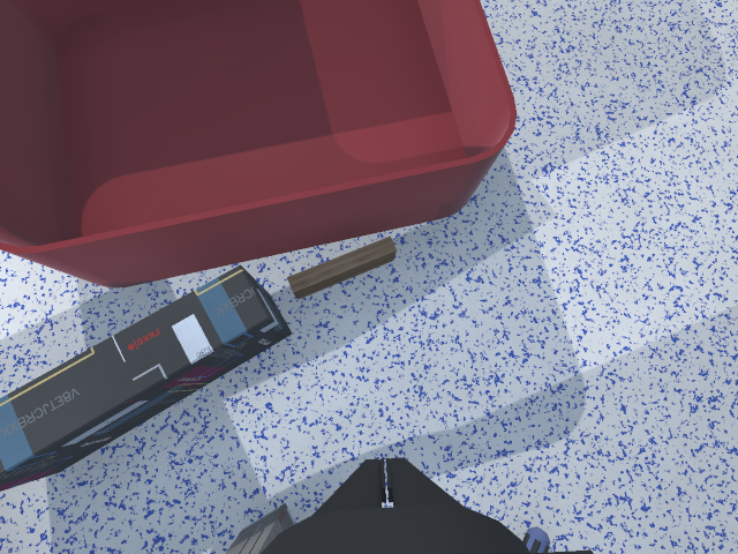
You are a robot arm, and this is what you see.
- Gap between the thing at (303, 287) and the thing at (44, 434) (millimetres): 13
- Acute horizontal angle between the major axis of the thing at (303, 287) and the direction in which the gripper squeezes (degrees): 20
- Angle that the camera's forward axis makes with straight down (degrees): 13
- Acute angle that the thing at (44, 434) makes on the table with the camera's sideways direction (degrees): 32
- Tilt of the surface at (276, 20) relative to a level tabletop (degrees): 0
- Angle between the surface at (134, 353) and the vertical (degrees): 90
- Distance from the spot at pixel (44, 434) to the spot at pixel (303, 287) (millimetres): 130
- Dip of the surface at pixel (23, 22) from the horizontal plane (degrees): 90
